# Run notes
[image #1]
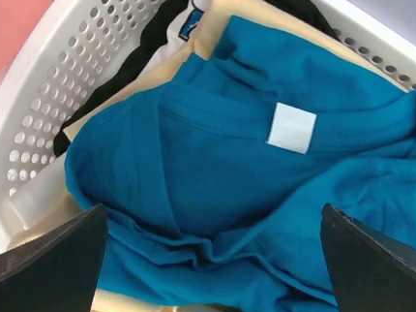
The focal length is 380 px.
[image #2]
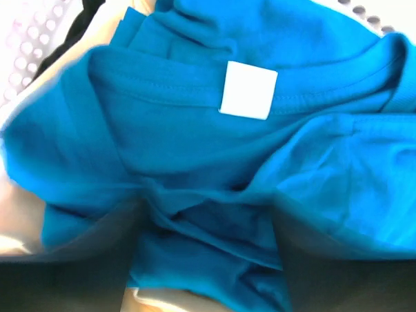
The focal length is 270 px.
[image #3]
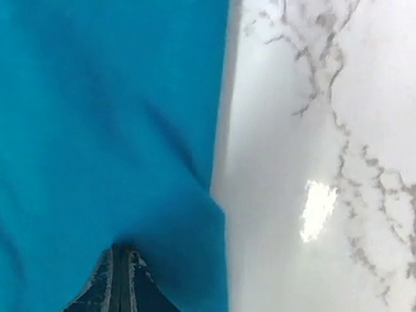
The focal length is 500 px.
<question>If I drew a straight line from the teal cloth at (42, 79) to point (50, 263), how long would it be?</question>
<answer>~5.5 cm</answer>
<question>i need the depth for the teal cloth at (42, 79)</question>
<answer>~13.7 cm</answer>
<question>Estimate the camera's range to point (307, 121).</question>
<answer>~13.8 cm</answer>
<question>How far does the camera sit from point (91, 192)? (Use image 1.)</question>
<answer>~21.7 cm</answer>
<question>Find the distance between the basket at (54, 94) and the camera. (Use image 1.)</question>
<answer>~24.2 cm</answer>
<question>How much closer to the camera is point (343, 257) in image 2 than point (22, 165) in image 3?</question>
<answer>7.3 cm</answer>
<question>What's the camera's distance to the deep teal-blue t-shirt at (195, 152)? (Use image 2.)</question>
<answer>~13.4 cm</answer>
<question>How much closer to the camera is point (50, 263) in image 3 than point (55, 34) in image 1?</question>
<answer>7.9 cm</answer>
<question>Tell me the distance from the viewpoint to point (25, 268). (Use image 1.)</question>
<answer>~8.8 cm</answer>
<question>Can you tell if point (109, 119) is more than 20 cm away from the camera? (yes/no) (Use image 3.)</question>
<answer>No</answer>
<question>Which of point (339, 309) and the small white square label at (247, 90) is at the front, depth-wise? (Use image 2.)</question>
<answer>Point (339, 309)</answer>
